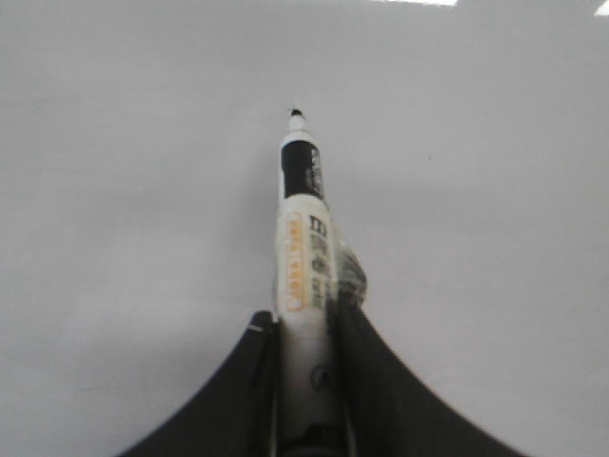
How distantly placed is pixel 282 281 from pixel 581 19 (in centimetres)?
18.0

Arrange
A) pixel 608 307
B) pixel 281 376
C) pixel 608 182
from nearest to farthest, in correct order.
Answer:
1. pixel 281 376
2. pixel 608 182
3. pixel 608 307

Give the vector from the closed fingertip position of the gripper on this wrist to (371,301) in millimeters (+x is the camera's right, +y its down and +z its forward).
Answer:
(35, 14, 141)

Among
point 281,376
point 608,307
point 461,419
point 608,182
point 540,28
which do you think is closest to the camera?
point 461,419

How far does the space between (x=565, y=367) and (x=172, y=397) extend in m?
0.230

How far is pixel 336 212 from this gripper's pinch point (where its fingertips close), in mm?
127

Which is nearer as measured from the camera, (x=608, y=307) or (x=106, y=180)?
(x=106, y=180)

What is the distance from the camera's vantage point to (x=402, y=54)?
8.20 inches

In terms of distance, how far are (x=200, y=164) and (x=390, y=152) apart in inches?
3.64

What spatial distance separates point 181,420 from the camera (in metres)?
0.071

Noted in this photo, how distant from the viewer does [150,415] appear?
291 mm

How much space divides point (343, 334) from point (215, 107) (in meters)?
0.150

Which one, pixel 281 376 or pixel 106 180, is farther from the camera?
pixel 106 180

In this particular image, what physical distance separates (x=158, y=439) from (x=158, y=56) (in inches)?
7.24

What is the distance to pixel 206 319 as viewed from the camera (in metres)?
0.264

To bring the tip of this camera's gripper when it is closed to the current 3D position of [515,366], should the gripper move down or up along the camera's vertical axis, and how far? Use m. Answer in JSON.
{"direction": "down", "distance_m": 0.053}

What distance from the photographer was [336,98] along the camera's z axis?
0.216 m

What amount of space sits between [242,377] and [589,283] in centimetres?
23.2

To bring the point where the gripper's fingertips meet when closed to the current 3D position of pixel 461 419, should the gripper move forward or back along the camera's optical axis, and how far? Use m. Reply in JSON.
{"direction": "back", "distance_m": 0.047}

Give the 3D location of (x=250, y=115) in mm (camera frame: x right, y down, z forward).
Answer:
(-24, -48, 220)

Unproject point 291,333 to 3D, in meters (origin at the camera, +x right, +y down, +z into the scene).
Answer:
(-0.002, 0.027, 0.110)

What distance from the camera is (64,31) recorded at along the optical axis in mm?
209

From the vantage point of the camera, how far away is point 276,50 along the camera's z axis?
20.9 centimetres

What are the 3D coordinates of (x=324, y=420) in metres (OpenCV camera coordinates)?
(0.005, 0.042, 0.097)

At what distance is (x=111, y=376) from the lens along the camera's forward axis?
280mm

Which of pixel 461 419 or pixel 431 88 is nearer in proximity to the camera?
pixel 461 419

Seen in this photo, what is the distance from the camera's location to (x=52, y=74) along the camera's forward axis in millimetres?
216
